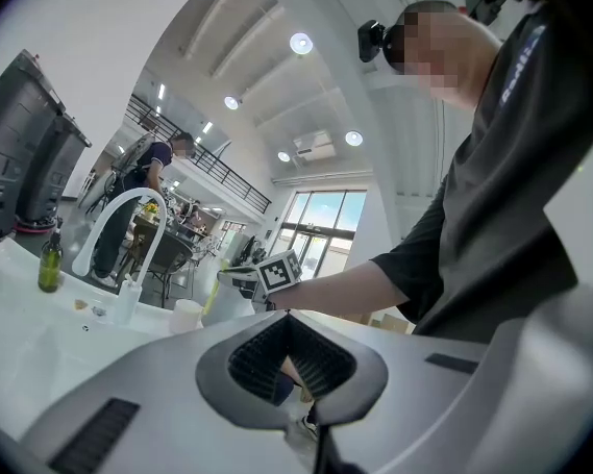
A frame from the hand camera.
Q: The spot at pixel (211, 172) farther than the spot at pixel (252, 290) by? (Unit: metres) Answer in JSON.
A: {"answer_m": 4.53}
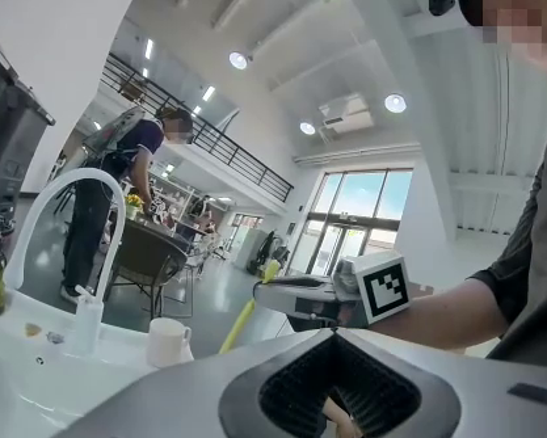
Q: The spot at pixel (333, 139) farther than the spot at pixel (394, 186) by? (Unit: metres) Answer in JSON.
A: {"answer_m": 1.40}
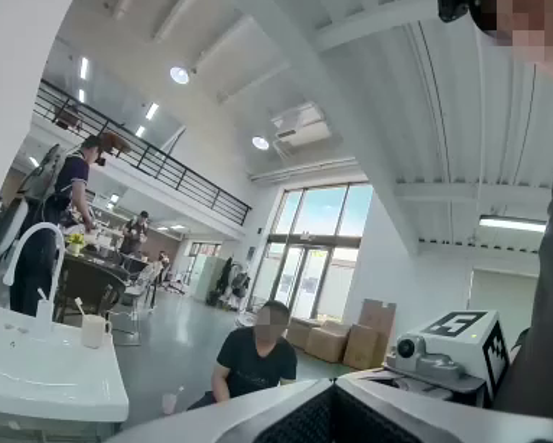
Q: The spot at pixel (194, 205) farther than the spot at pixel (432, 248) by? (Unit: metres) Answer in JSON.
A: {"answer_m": 2.78}
